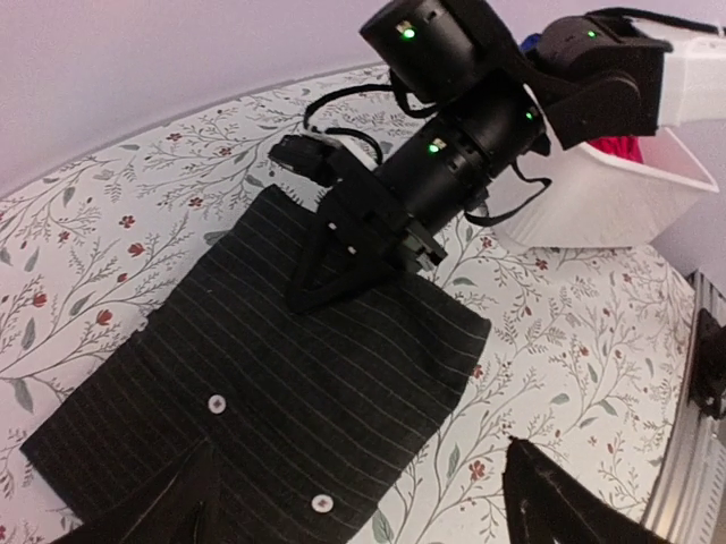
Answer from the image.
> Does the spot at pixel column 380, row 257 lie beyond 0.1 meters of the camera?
yes
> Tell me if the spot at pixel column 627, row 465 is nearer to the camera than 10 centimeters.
no
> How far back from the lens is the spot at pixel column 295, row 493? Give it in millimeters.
198 millimeters
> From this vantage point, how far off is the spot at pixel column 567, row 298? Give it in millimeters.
401 millimeters
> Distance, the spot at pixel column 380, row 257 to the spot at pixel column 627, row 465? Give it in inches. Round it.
13 inches
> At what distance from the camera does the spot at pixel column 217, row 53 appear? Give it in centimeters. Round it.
45 centimeters
